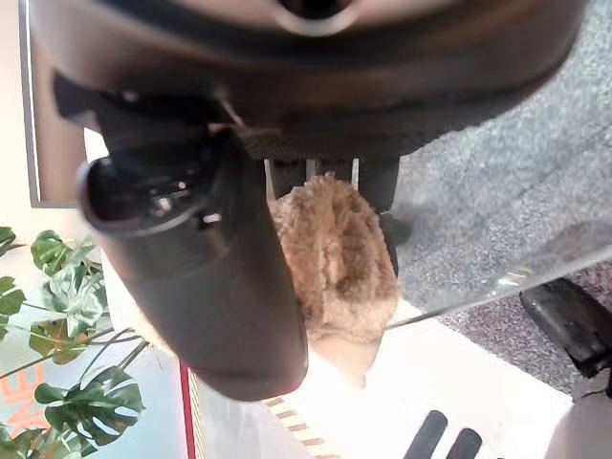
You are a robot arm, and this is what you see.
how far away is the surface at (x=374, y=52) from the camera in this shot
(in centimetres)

4.5 centimetres

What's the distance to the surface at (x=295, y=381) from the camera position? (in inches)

3.6 inches

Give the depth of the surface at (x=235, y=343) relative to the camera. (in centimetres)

7.6 centimetres

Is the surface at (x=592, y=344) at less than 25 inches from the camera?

Yes

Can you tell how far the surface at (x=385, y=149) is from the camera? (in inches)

3.0 inches

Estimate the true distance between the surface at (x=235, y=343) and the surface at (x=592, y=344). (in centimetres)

52.3 centimetres

